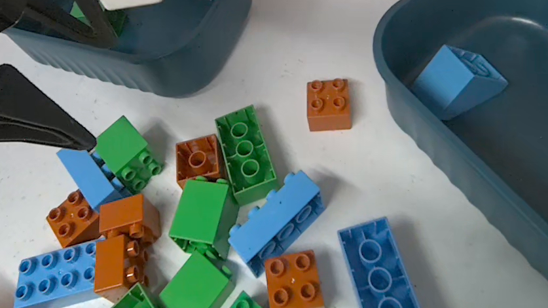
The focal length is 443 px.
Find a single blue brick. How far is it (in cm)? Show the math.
Location: (456, 78)
Opposite edges: (432, 58), (478, 105)
Span in pixels = √((478 − 432)² + (105 − 58)²) = 66 px
Actual span ≈ 4.5 cm
Distance from the camera = focal length × actual span / span in pixels = 443 × 4.5 / 66 = 30.2 cm
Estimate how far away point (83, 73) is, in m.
0.416
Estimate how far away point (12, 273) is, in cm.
32.9
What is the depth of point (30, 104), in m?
0.200
